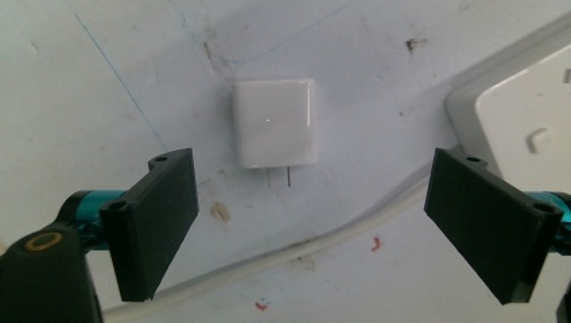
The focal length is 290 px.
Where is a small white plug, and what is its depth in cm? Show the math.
Pixel: (274, 123)
Opposite edges: (273, 79), (276, 166)
Span in the image = √((276 - 273)² + (166 - 79)²) = 87 px
True span ≈ 5.1 cm
Distance from the camera = focal length · true span / span in the image = 290 · 5.1 / 87 = 17.0 cm
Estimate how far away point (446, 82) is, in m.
0.189
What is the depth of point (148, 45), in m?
0.178
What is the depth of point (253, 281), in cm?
21.1
